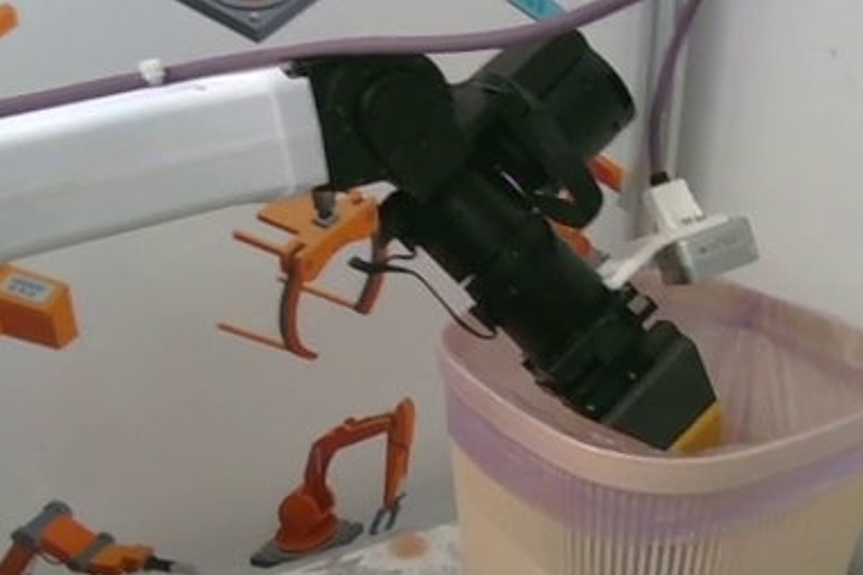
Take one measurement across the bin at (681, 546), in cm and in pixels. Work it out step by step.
True size ≈ 24.9 cm
Edges: (463, 569), (859, 529)
Size in the image = sqrt((859 - 463)^2 + (569 - 529)^2) = 398 px
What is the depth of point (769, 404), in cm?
64.5
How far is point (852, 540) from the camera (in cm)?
54.7
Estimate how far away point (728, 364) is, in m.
0.667
